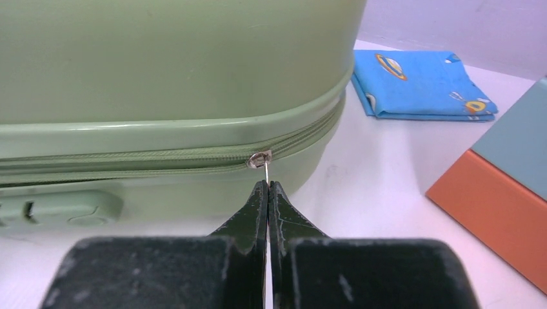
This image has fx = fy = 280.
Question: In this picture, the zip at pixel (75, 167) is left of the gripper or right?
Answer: Left, as far as I can tell.

